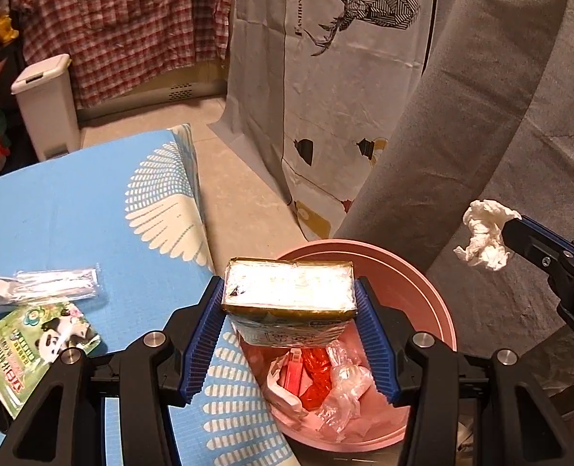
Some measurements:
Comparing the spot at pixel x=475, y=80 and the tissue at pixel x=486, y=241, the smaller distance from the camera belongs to the tissue at pixel x=486, y=241.
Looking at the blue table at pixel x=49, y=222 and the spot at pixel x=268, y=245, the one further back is the spot at pixel x=268, y=245.
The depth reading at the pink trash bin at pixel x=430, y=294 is 33.1 cm.
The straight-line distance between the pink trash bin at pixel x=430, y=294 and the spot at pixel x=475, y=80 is 25.4 cm.
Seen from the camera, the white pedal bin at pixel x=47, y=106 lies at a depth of 63.7 cm.
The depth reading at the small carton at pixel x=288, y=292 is 11.3 cm.
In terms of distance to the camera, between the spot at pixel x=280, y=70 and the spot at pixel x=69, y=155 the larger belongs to the spot at pixel x=280, y=70.
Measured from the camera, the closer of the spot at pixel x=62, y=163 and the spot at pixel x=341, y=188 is the spot at pixel x=62, y=163.
